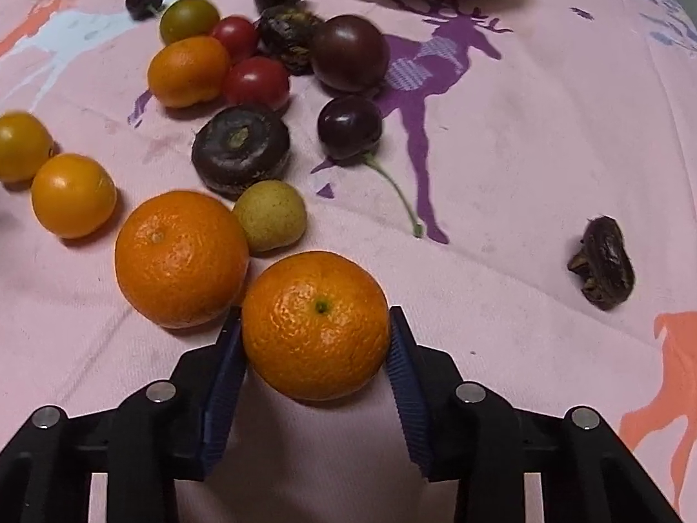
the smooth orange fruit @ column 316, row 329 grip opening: 0.040 m
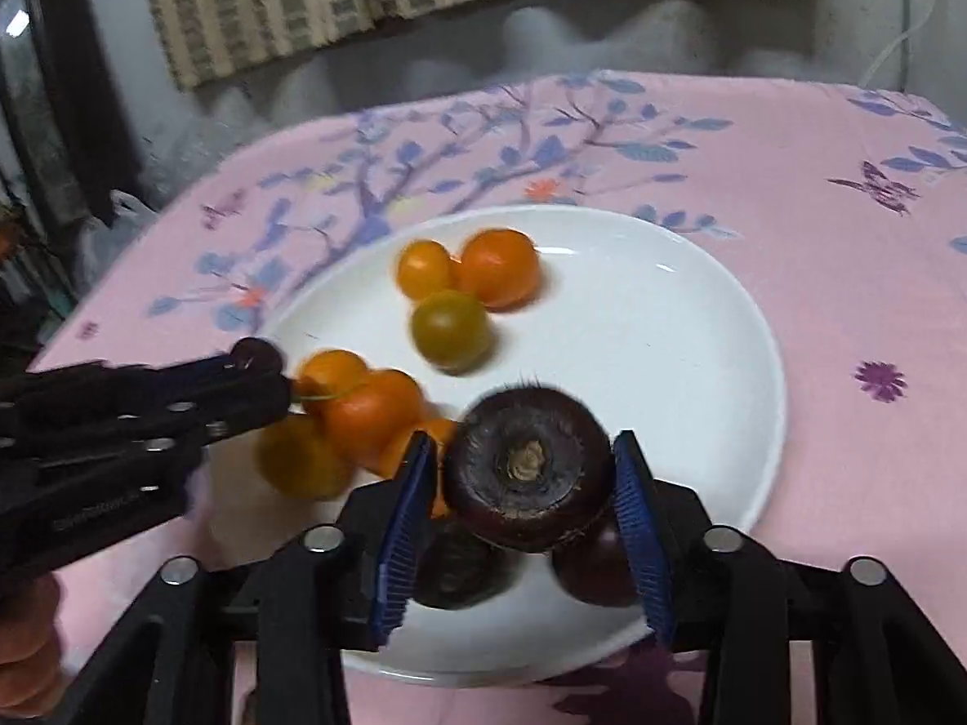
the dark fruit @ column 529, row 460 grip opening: 0.037 m
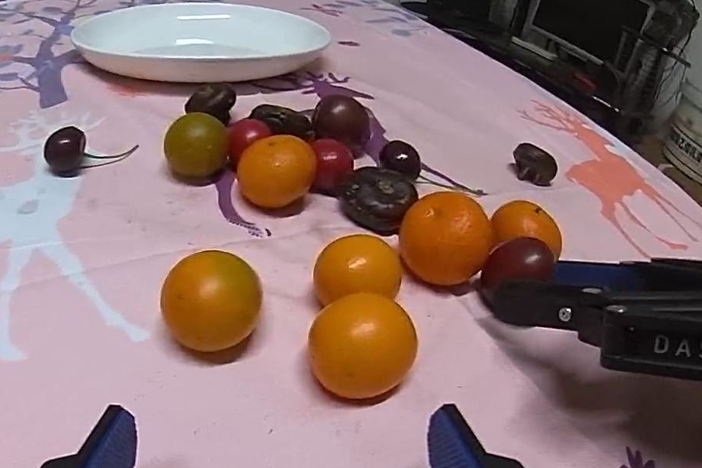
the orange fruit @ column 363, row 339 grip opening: 0.038 m
